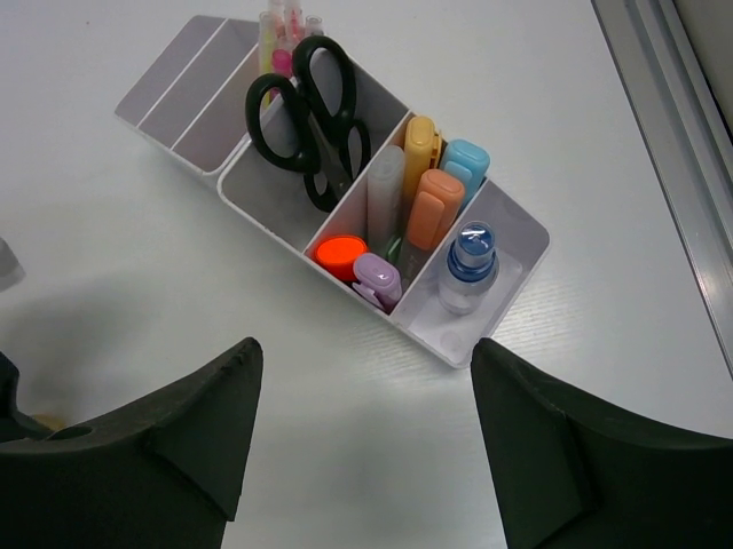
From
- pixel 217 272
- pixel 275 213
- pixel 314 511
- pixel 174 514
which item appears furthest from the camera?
pixel 217 272

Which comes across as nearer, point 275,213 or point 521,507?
point 521,507

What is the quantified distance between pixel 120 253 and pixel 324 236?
0.735 feet

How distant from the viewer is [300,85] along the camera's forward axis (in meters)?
0.209

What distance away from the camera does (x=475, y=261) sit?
19.3 centimetres

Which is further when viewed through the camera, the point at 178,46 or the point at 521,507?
the point at 178,46

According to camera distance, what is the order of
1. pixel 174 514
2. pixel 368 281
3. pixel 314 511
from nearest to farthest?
pixel 174 514 → pixel 368 281 → pixel 314 511

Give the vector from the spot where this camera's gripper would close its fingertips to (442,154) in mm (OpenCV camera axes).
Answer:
(38, -86, 81)

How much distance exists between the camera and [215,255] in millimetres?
346

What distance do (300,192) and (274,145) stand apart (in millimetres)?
46

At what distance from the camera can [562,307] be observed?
0.305m

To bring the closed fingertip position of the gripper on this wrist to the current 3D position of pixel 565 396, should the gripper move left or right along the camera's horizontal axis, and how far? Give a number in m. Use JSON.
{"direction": "right", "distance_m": 0.042}

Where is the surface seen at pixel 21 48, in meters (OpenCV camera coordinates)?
(-0.327, -0.214, 0.417)

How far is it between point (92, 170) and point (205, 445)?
0.369 meters

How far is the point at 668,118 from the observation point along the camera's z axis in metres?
0.336

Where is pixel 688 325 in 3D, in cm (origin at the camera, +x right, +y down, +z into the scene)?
(20.8, 3.1, 29.2)

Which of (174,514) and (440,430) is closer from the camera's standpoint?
(174,514)

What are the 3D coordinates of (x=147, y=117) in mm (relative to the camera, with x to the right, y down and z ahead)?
(-137, -98, 272)

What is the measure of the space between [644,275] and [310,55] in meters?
0.254

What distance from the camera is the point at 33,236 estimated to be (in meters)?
0.372

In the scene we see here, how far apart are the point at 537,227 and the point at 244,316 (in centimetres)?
21.2

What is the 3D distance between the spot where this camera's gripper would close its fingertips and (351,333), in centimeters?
17.2

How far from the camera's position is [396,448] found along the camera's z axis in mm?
299

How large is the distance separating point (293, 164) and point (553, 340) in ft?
0.668

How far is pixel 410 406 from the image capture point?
30.4 cm

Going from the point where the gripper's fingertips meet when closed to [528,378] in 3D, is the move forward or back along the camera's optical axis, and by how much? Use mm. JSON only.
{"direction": "back", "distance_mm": 45}

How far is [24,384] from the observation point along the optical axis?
1.129ft
